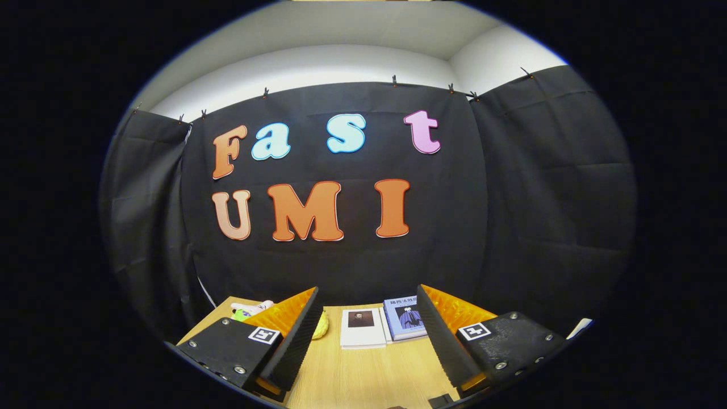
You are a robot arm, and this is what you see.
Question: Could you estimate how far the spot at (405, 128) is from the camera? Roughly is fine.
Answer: approximately 33 inches

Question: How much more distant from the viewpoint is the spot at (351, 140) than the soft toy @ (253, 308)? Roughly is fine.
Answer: approximately 10 inches

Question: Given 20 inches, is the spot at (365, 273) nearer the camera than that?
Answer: no

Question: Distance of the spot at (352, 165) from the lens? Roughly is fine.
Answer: approximately 33 inches

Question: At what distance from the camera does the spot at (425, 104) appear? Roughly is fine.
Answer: approximately 34 inches

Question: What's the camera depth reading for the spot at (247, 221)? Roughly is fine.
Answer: approximately 32 inches

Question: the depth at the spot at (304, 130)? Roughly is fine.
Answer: approximately 32 inches

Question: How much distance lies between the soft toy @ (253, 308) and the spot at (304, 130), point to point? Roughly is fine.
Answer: approximately 39 inches

